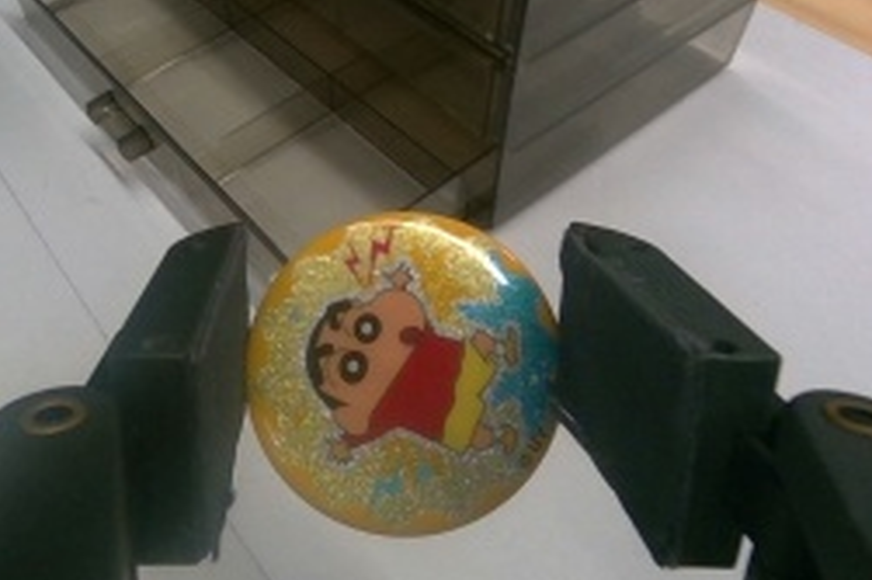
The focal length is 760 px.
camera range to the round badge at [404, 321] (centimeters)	9
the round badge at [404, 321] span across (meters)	0.04
